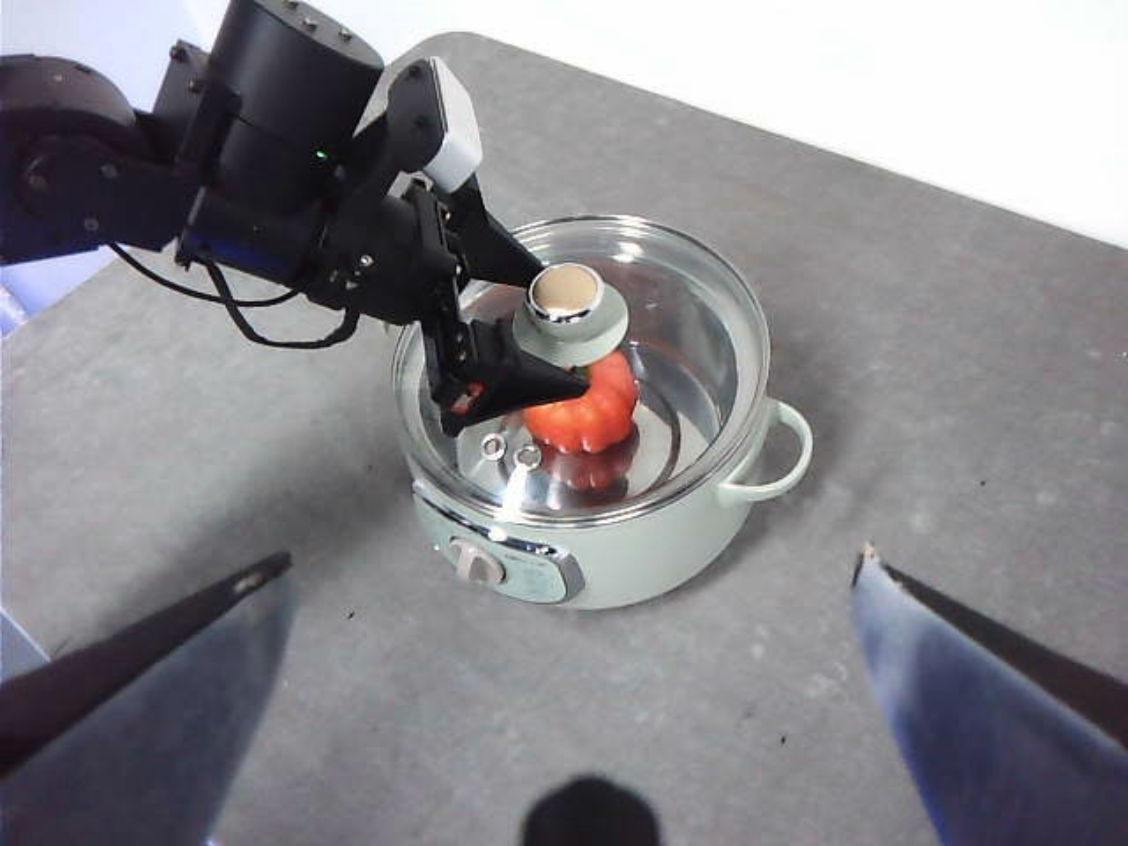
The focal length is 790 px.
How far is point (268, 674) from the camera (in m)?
0.12
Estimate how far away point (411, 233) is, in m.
0.38
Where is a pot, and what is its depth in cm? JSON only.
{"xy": [605, 529], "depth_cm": 43.7}
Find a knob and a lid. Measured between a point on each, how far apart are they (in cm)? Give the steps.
Knob: pixel (476, 564), depth ≈ 47.2 cm
Lid: pixel (695, 344), depth ≈ 56.6 cm
Offset across the image ≈ 20.1 cm
Depth offset = 56.6 − 47.2 = 9.4 cm
Total distance = √(offset across the image² + depth offset²) = √(20.1² + 9.4²) = 22.2 cm
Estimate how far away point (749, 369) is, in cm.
49.1
